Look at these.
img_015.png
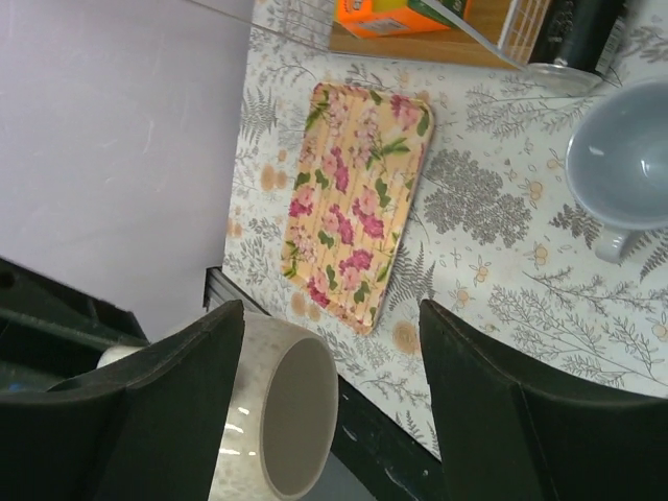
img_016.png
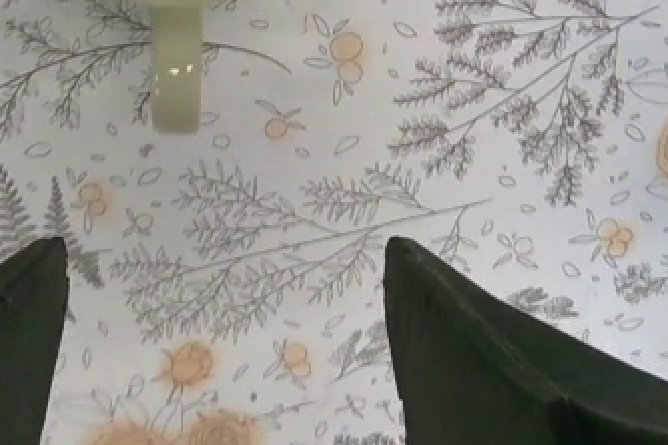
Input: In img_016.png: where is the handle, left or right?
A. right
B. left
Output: B. left
